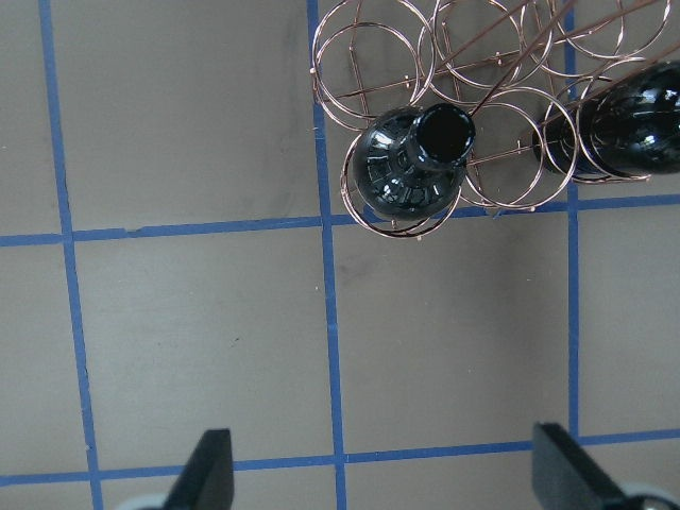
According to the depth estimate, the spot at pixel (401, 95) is 46 centimeters from the camera.
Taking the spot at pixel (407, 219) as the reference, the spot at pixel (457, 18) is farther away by 13 centimeters.
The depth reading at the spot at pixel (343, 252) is 47 centimeters.
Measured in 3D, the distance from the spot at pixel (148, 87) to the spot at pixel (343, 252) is 24 centimeters.
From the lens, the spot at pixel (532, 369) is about 49 centimeters away.
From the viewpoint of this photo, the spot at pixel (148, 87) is 45 centimeters away.
